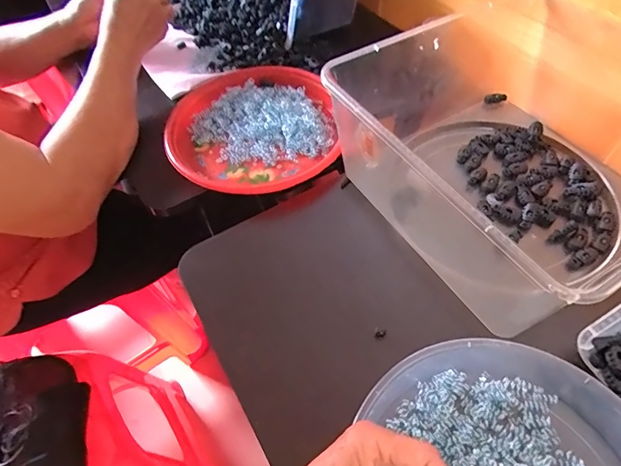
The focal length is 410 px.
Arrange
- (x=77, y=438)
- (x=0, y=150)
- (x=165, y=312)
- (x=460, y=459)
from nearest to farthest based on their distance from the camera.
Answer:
(x=460, y=459), (x=0, y=150), (x=77, y=438), (x=165, y=312)

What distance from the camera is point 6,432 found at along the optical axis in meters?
0.554

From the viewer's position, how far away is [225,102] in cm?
59.8

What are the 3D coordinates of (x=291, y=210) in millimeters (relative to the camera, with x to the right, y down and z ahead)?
(-23, -27, 496)

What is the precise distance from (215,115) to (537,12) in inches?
16.72

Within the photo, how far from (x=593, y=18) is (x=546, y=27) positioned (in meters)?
0.058

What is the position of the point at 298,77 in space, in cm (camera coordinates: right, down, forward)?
(-1.8, -22.9, 59.9)

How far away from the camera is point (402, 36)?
1.378ft

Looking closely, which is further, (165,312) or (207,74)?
(165,312)

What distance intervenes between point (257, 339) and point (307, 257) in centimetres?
14.1

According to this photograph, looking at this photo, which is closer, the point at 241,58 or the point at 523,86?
the point at 523,86

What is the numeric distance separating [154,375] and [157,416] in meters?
0.160

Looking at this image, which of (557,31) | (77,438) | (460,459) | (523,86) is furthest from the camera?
(77,438)

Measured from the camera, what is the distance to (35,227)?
479 millimetres

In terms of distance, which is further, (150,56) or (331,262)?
(150,56)

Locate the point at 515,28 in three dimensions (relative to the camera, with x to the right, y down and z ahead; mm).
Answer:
(261, -261, 518)

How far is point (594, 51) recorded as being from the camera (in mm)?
448

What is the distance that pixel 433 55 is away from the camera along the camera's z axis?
62.2cm

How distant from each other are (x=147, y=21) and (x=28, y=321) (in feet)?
1.755

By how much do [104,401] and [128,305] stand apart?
25.0cm

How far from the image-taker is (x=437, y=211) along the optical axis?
0.510 metres

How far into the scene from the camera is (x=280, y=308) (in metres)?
0.564

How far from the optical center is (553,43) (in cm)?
48.5
